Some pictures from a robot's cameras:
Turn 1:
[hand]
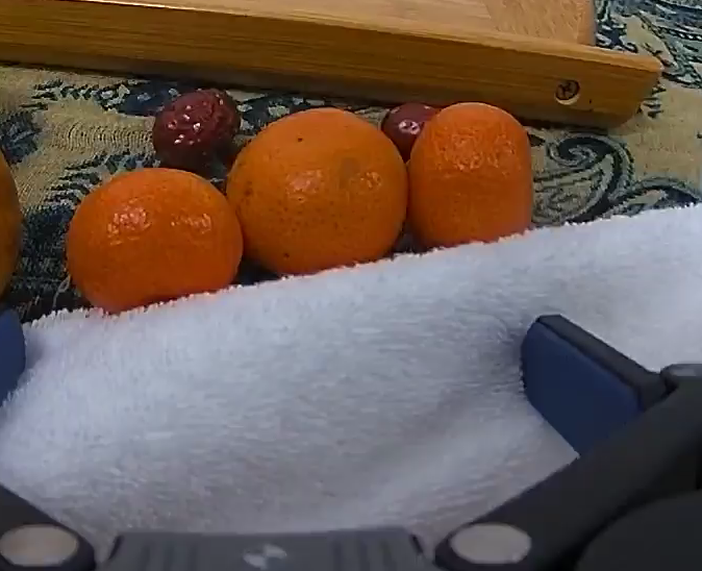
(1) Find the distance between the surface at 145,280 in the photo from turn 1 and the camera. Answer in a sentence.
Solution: The camera depth at the surface at 145,280 in the photo from turn 1 is 15.3 centimeters.
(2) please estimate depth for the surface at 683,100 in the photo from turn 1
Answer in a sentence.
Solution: From where the picture was taken, the surface at 683,100 in the photo from turn 1 is about 28.4 centimeters away.
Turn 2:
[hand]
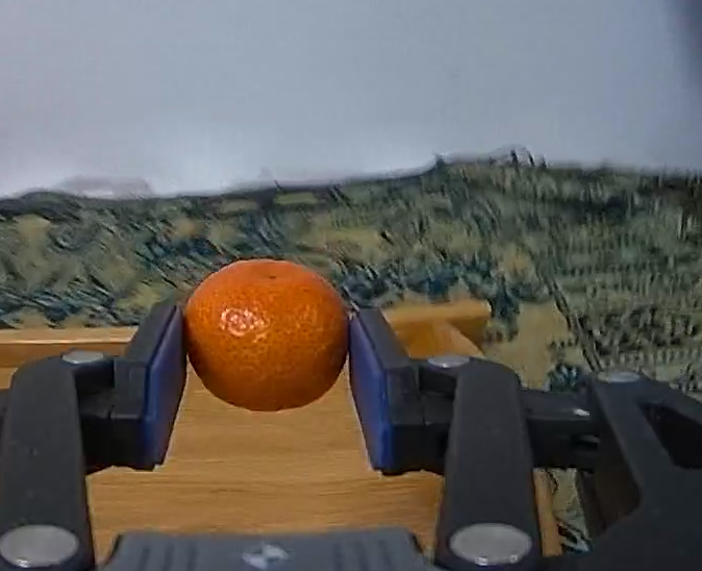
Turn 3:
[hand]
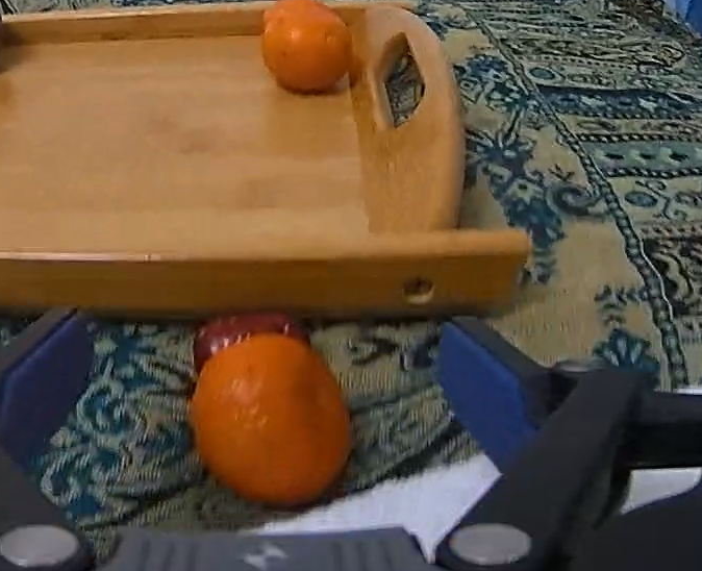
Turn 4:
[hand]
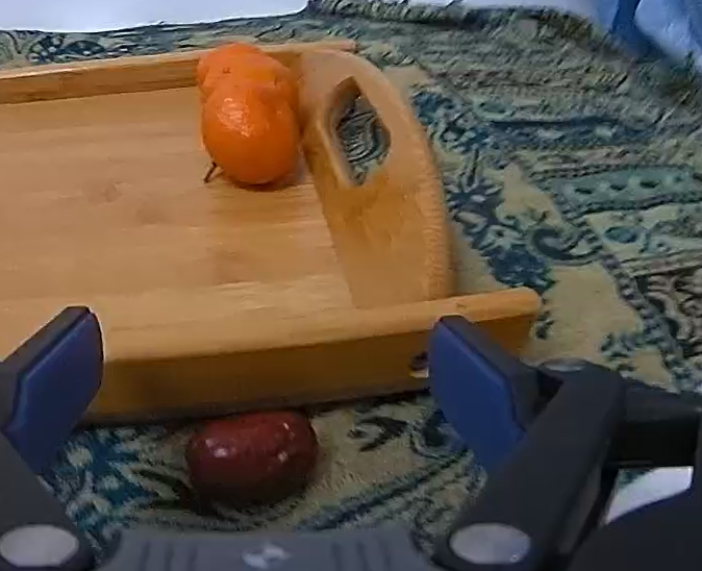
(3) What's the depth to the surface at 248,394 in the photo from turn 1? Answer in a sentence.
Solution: The surface at 248,394 in the photo from turn 1 is at a depth of 13.2 centimeters.
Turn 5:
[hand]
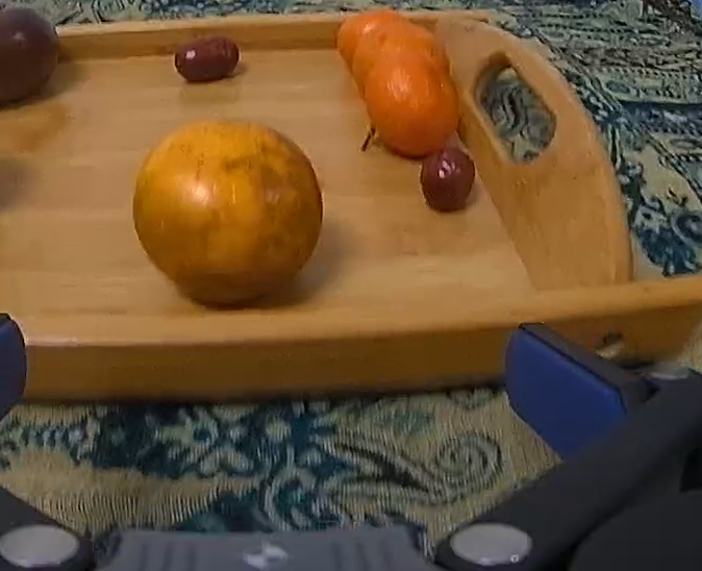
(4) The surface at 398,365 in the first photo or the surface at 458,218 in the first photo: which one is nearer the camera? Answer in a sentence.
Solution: Of the surface at 458,218 in the first photo and the surface at 398,365 in the first photo, the one nearer the lens is the surface at 398,365 in the first photo.
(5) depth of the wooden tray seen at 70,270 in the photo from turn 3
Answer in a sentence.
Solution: From the lens, the wooden tray seen at 70,270 in the photo from turn 3 is about 21.3 centimeters away.
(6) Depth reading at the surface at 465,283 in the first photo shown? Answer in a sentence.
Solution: The camera depth at the surface at 465,283 in the first photo shown is 15.9 centimeters.
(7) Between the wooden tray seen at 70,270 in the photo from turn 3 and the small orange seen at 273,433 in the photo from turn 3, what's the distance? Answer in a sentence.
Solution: The straight-line distance between the wooden tray seen at 70,270 in the photo from turn 3 and the small orange seen at 273,433 in the photo from turn 3 is 8.6 centimeters.
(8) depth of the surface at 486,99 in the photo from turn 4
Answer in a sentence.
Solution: The camera's distance to the surface at 486,99 in the photo from turn 4 comes out to 40.5 centimeters.
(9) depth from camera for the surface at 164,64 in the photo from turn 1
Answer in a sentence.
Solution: The camera is separated from the surface at 164,64 in the photo from turn 1 by 23.2 centimeters.
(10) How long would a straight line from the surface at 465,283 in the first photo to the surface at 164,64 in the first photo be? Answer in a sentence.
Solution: From the surface at 465,283 in the first photo to the surface at 164,64 in the first photo it is 13.0 centimeters.
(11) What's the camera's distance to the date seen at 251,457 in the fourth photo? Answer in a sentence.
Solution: The distance from the camera to the date seen at 251,457 in the fourth photo is 17.7 centimeters.
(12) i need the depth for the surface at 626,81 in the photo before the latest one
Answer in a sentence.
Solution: In camera coordinates, the surface at 626,81 in the photo before the latest one has a depth of 44.9 centimeters.
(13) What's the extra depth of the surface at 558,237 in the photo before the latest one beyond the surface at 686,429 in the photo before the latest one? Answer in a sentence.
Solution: Along the viewing axis, the surface at 558,237 in the photo before the latest one lies beyond the surface at 686,429 in the photo before the latest one by 19.4 centimeters.
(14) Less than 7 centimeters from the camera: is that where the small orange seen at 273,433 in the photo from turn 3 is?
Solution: no
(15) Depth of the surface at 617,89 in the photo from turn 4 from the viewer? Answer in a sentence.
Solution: The picture puts the surface at 617,89 in the photo from turn 4 at a depth of 44.0 centimeters.
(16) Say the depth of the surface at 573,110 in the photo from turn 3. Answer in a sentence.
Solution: In camera coordinates, the surface at 573,110 in the photo from turn 3 has a depth of 36.0 centimeters.
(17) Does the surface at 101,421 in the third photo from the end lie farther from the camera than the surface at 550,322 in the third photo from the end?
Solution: no
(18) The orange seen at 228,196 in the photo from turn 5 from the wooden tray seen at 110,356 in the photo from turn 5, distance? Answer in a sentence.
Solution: In the real scene, the orange seen at 228,196 in the photo from turn 5 and the wooden tray seen at 110,356 in the photo from turn 5 are separated by 5.1 centimeters, point to point.
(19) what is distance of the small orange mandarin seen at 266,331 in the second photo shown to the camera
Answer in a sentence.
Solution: Looking through the camera, the small orange mandarin seen at 266,331 in the second photo shown is about 13.5 centimeters away.
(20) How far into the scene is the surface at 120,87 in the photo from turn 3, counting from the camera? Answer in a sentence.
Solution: The surface at 120,87 in the photo from turn 3 is at a depth of 35.9 centimeters.
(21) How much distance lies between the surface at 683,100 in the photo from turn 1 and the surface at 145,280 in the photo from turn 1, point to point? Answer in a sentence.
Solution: Taking depth into account, the surface at 683,100 in the photo from turn 1 and the surface at 145,280 in the photo from turn 1 are 22.9 centimeters apart.
